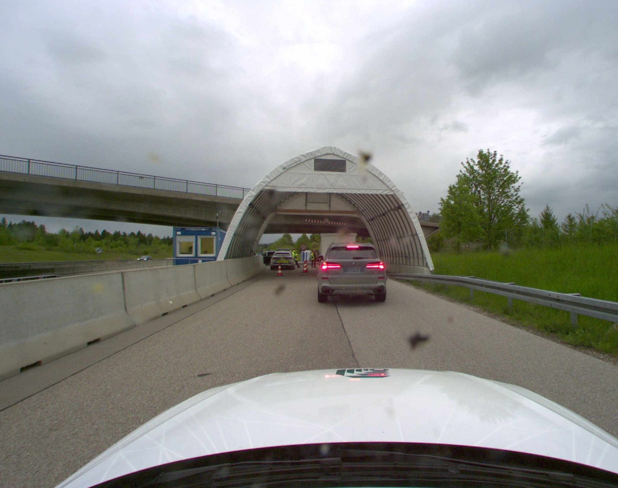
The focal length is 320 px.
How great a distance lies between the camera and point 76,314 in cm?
601

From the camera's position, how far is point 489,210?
91.1 ft

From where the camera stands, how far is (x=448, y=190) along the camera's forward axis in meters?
25.7

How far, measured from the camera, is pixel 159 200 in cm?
3123

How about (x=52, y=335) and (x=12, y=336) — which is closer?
(x=12, y=336)

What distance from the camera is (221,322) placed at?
7.23 metres

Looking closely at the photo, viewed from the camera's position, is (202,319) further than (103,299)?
Yes

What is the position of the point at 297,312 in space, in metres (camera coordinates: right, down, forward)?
(-0.22, 1.64, 7.89)

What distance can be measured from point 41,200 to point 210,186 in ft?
39.0

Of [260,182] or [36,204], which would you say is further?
[36,204]

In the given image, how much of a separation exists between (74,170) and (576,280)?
105 feet

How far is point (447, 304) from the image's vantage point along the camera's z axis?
27.5 feet

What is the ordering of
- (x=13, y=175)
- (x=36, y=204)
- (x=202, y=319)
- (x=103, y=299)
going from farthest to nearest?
(x=36, y=204), (x=13, y=175), (x=202, y=319), (x=103, y=299)

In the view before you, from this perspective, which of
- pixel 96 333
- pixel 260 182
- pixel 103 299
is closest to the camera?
pixel 96 333

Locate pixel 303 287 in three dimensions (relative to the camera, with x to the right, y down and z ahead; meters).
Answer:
(-0.11, 1.74, 13.28)

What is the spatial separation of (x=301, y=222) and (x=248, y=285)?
24072mm

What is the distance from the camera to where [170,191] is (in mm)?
32576

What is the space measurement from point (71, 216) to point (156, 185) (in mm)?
13722

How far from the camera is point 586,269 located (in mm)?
7841

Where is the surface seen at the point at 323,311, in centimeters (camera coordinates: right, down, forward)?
(42, 164, 796)

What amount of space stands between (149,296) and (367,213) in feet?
64.2

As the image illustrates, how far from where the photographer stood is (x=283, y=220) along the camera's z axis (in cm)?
3710

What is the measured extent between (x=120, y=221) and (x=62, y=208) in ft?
21.7
